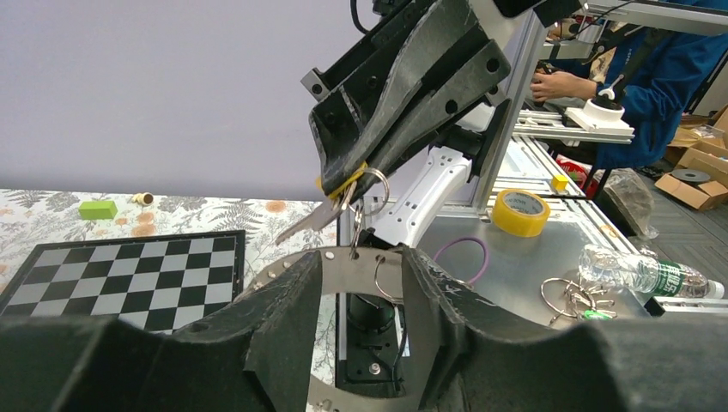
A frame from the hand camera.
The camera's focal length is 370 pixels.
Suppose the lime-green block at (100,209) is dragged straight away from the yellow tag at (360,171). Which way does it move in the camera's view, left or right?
left

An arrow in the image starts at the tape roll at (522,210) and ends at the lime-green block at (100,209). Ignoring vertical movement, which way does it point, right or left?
left

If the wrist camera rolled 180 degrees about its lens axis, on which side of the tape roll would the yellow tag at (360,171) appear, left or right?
right

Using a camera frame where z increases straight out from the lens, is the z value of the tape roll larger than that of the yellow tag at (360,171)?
yes

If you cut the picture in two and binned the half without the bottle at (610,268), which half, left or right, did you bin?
left

